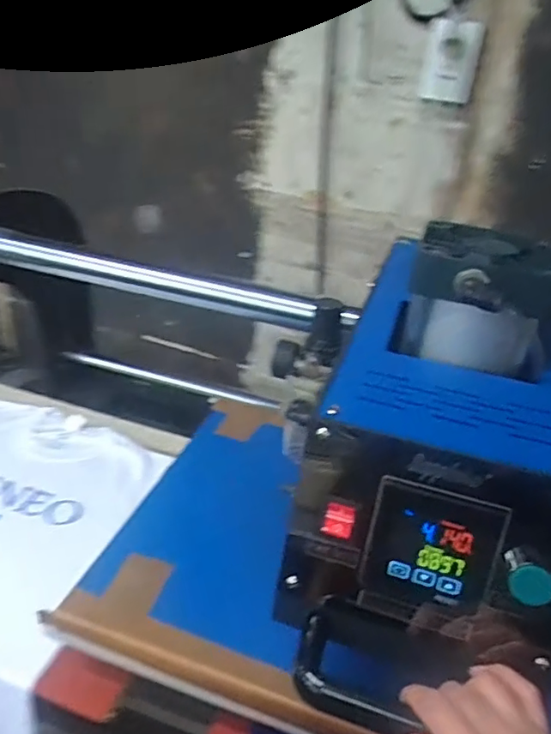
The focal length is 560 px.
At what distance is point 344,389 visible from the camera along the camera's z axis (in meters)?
0.39

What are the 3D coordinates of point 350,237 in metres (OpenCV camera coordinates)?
(0.156, -0.271, 1.163)

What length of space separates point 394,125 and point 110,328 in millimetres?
867

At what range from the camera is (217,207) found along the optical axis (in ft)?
4.20

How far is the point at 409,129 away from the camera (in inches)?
40.42

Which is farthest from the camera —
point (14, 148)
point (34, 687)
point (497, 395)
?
point (14, 148)

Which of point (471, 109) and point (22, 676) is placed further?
point (471, 109)

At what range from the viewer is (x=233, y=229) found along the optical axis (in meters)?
1.29

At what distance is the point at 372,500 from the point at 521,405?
0.432ft

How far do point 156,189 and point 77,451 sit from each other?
2.233ft

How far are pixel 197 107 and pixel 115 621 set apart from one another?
1013mm

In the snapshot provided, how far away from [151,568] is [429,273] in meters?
0.40

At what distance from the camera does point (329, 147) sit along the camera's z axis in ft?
3.60

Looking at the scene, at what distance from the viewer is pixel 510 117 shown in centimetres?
96.1

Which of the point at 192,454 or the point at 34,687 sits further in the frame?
the point at 192,454

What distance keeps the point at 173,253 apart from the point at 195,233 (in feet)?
0.27

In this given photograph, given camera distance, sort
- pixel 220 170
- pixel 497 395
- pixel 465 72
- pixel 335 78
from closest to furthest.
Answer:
pixel 497 395 < pixel 465 72 < pixel 335 78 < pixel 220 170

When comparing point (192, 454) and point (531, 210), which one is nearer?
point (192, 454)

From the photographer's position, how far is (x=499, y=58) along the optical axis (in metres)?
0.95

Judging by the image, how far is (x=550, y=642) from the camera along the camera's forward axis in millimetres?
709

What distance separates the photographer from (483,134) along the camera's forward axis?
100.4cm

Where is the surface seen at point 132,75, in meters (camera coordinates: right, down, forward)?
(-0.295, -0.602, 1.153)

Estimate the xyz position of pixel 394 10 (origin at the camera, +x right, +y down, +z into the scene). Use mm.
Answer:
(204, -612, 958)
